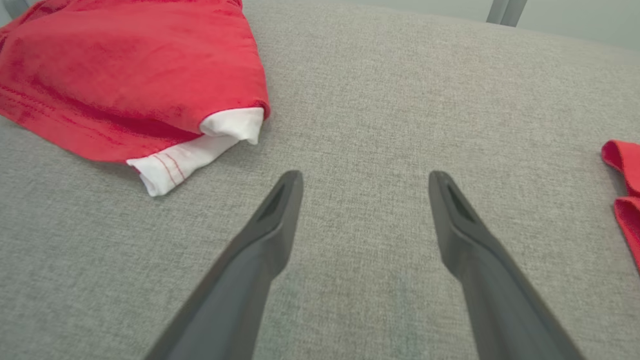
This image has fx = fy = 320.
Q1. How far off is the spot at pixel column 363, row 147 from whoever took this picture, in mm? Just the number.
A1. 189

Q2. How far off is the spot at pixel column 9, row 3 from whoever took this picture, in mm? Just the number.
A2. 659

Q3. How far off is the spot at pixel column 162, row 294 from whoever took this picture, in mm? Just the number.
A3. 143

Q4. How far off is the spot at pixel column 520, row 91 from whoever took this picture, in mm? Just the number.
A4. 229

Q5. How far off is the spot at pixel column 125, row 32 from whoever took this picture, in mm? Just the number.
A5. 193

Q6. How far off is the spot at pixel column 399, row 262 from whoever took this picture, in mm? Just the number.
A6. 146

